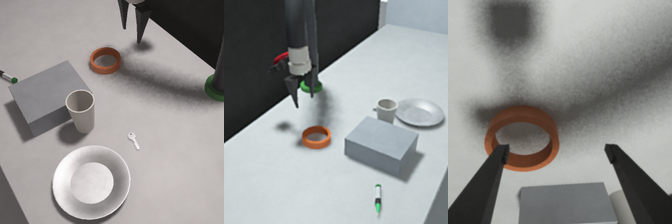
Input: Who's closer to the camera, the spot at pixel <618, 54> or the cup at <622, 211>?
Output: the spot at pixel <618, 54>
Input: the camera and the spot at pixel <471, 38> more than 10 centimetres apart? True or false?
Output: true
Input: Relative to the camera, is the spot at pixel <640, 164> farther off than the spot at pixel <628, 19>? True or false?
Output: true
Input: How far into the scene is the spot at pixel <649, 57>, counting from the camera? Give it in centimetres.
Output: approx. 20 centimetres
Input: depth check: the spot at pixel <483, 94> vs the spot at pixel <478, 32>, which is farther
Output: the spot at pixel <483, 94>
